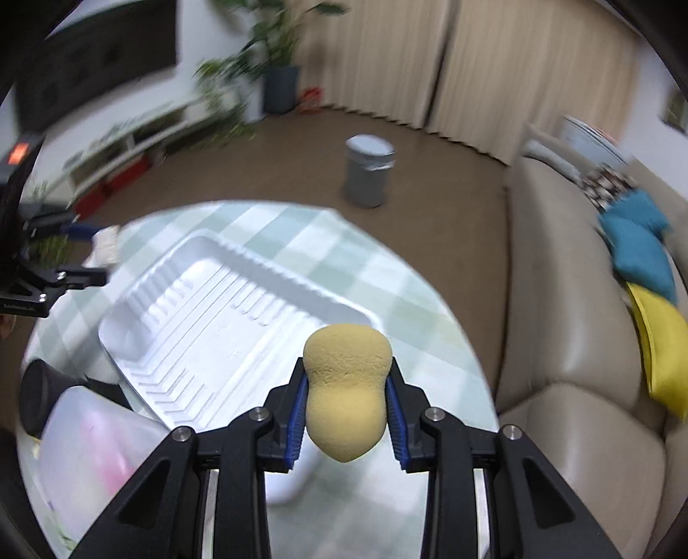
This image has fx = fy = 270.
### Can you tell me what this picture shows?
A gripper holds a yellow sponge above a table with a checked cloth and a white tray, in a living room with a beige sofa and colourful cushions.

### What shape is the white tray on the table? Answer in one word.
Rectangular

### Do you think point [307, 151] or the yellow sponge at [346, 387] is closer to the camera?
yellow sponge at [346, 387]

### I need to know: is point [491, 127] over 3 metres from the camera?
No

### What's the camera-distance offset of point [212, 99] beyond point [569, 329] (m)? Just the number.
0.935

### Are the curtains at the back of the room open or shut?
The curtains are shut.

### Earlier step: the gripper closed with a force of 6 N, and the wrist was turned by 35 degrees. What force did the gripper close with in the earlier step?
6 N

